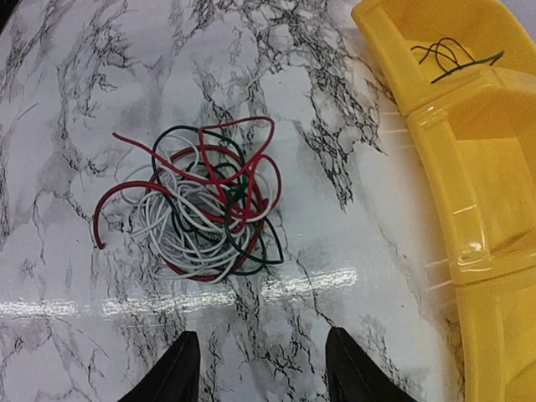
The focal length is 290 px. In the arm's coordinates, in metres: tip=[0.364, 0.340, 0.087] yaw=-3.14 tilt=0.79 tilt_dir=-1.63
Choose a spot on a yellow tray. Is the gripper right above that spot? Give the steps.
Yellow tray: pixel (487, 39)
Spot straight below the gripper: (255, 324)
Offset right in the image ≈ 0.254 m
Offset up in the image ≈ 0.255 m
Image right, in the arm's axes = (cos(yaw), sin(yaw)) = (cos(-3.14), sin(-3.14)) = (-1.000, -0.002)
Image up, in the arm's axes = (-sin(yaw), cos(yaw)) = (0.002, -1.000)
Move = offset right × image right + offset up × image up = 0.254 × (-1.000, -0.002) + 0.255 × (0.002, -1.000) = (-0.253, -0.256) m
Target = tip + move = (0.364, 0.340) + (-0.253, -0.256) = (0.111, 0.084) m
Length of the move = √((-0.253)² + (-0.256)²) = 0.360 m
Lined up (within 0.02 m)? 0.360 ≥ 0.02, so no
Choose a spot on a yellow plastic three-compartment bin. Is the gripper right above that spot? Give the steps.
Yellow plastic three-compartment bin: pixel (471, 121)
Spot straight below the gripper: (255, 324)
Offset right in the image ≈ 0.162 m
Offset up in the image ≈ 0.130 m
Image right, in the arm's axes = (cos(yaw), sin(yaw)) = (cos(-3.14), sin(-3.14)) = (-1.000, -0.002)
Image up, in the arm's axes = (-sin(yaw), cos(yaw)) = (0.002, -1.000)
Move = offset right × image right + offset up × image up = 0.162 × (-1.000, -0.002) + 0.130 × (0.002, -1.000) = (-0.162, -0.130) m
Target = tip + move = (0.364, 0.340) + (-0.162, -0.130) = (0.202, 0.210) m
Length of the move = √((-0.162)² + (-0.130)²) = 0.208 m
Lined up (within 0.02 m)? 0.208 ≥ 0.02, so no
